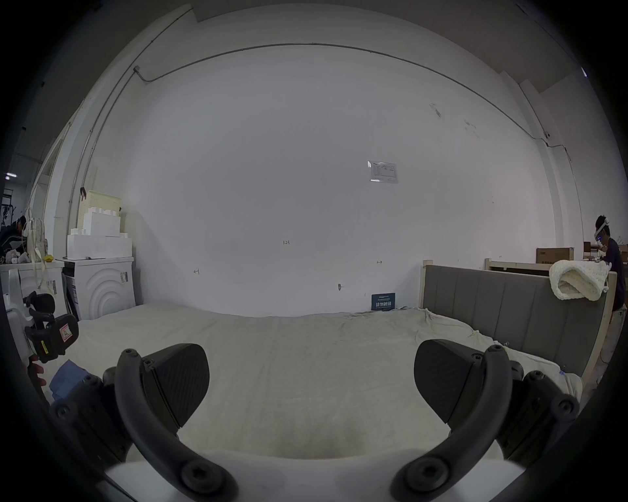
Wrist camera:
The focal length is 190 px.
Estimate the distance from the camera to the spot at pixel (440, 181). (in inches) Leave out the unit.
47.9

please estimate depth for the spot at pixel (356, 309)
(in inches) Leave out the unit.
46.2

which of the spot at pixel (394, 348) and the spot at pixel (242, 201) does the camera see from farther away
spot at pixel (242, 201)

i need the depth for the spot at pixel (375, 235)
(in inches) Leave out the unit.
46.8

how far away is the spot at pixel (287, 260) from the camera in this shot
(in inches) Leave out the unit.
45.4

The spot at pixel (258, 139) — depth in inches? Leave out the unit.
44.7

